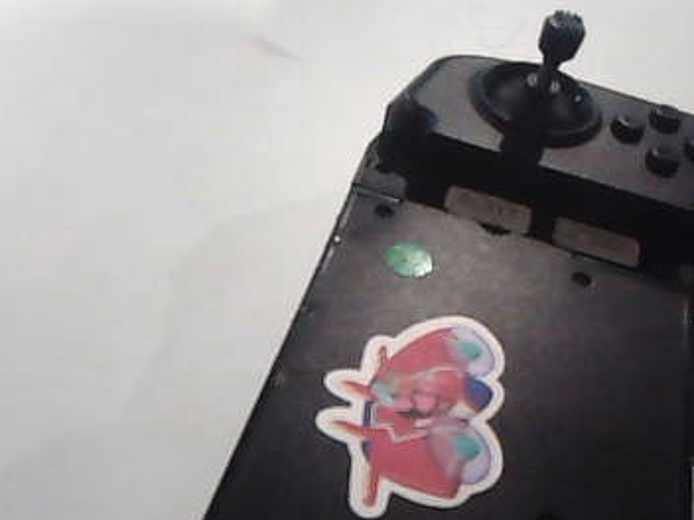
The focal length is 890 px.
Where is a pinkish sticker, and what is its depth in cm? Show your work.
Pixel: (422, 392)
Edge pixels: (320, 428), (498, 405)
Span in pixels = √((498 - 320)² + (428 - 405)²) = 179 px
True span ≈ 3.4 cm
Distance from the camera = focal length × true span / span in pixels = 890 × 3.4 / 179 = 16.9 cm
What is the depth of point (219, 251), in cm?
21.7
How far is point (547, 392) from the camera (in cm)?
16.9
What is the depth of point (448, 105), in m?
0.206
